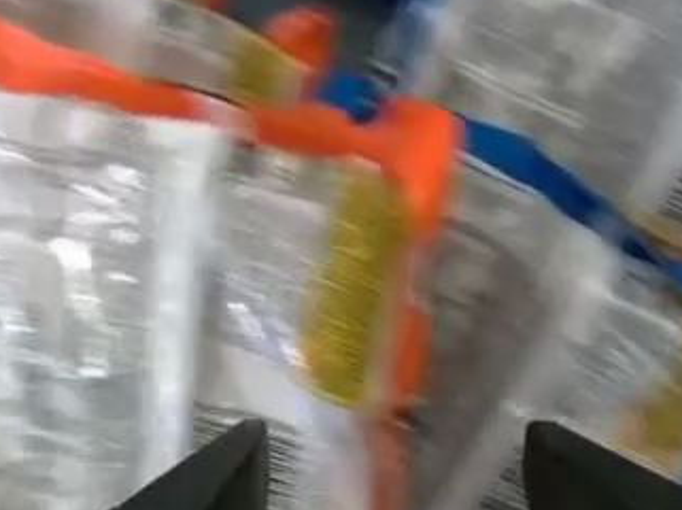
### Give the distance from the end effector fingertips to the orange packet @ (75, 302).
~61 millimetres

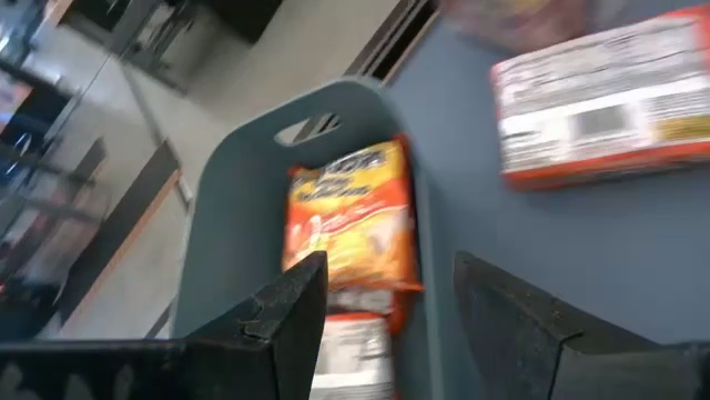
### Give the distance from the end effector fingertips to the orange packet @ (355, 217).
~155 millimetres

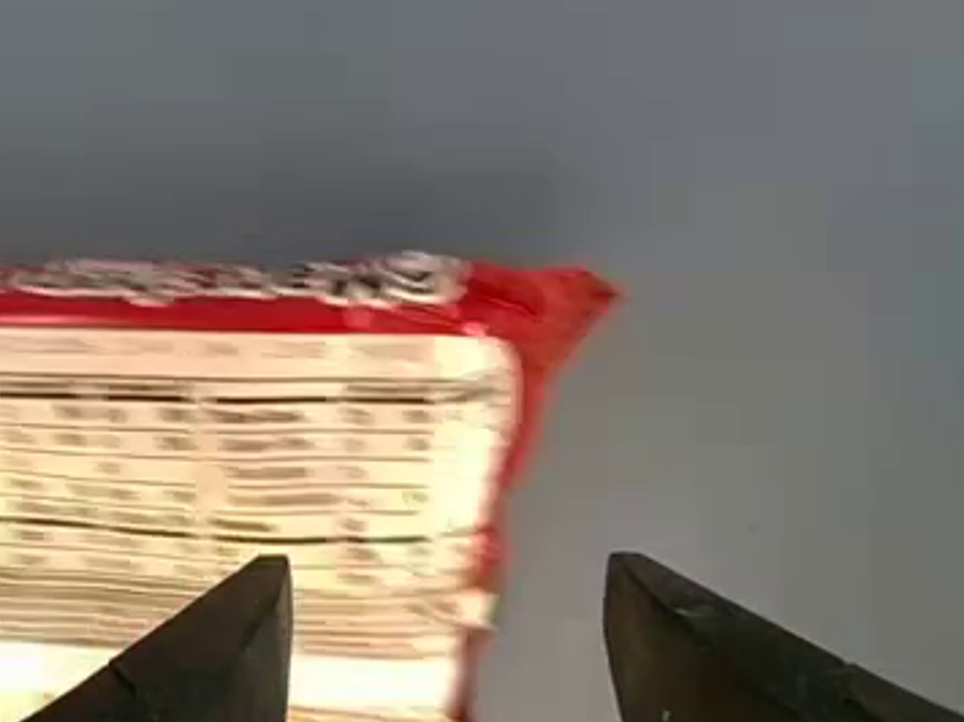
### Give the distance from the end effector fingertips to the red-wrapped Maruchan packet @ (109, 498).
~59 millimetres

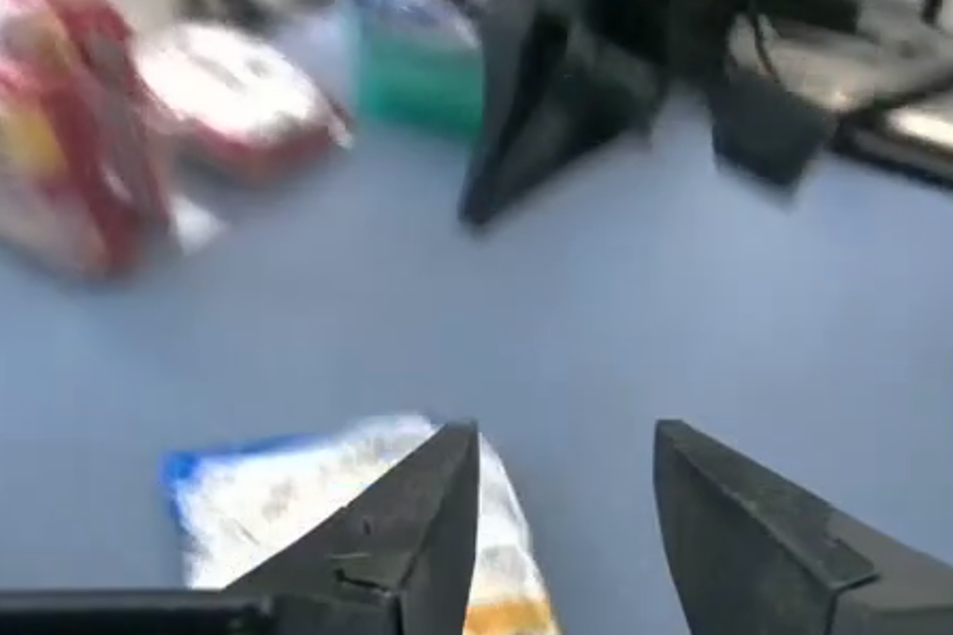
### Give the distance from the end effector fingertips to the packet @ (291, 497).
~171 millimetres

